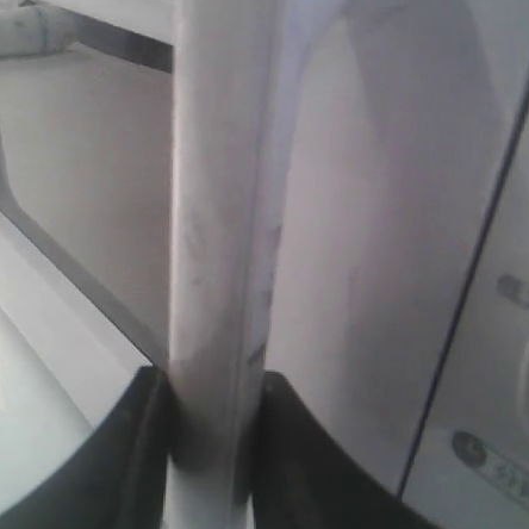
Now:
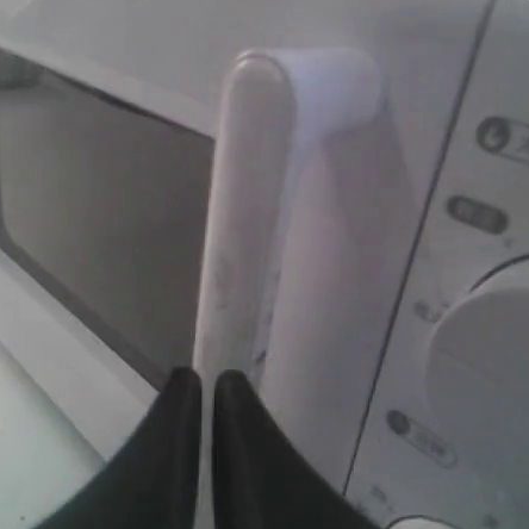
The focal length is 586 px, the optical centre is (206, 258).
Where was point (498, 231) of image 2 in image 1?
out of view
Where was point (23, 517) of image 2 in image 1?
hidden
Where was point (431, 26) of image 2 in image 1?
out of view
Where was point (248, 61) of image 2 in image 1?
out of view
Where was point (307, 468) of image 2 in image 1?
on the gripper
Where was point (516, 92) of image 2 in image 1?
out of view
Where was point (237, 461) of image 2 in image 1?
on the gripper
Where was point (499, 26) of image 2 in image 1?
out of view
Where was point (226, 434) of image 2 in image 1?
on the gripper
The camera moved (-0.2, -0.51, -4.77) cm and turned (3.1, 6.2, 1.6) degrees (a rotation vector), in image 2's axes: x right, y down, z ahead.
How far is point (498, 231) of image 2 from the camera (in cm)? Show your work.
Match in image 1: out of view, so can't triangulate
Depth by eye ≈ 11.8 cm
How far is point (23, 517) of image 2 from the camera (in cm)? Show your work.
Match in image 1: hidden, so can't triangulate
Depth by eye ≈ 29.2 cm
